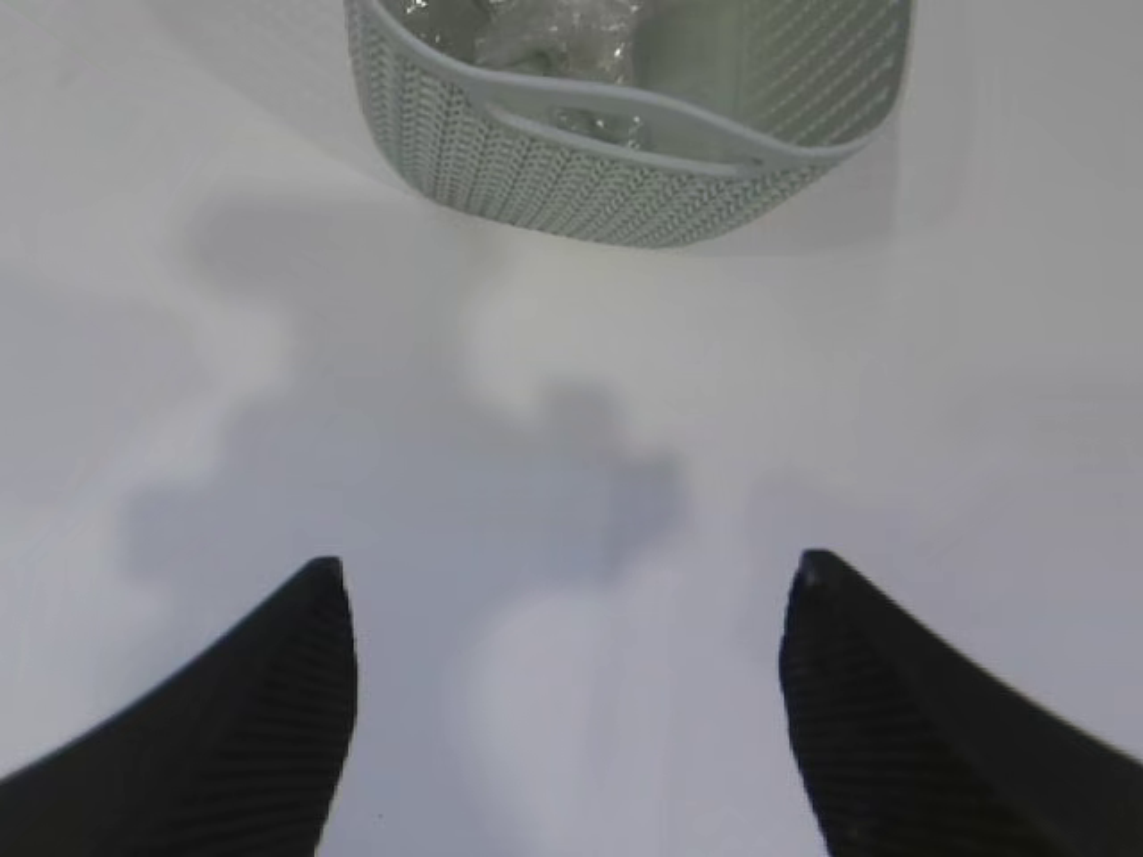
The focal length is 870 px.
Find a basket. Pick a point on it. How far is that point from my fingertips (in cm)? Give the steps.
Where the fingertips would meet: at (566, 578), depth ≈ 12.1 cm
Basket: at (609, 179), depth ≈ 23.4 cm
Forward = object depth - fingertip depth = 23.4 - 12.1 = 11.3 cm
Right of the fingertips ≈ 1.0 cm
Down from the fingertips ≈ -8.3 cm
Total distance = √(forward² + right² + down²) = √(11.3² + 1.0² + (-8.3)²) = 14.1 cm
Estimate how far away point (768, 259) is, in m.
0.315
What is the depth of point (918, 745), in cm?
8.1
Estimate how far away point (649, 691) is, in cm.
26.1
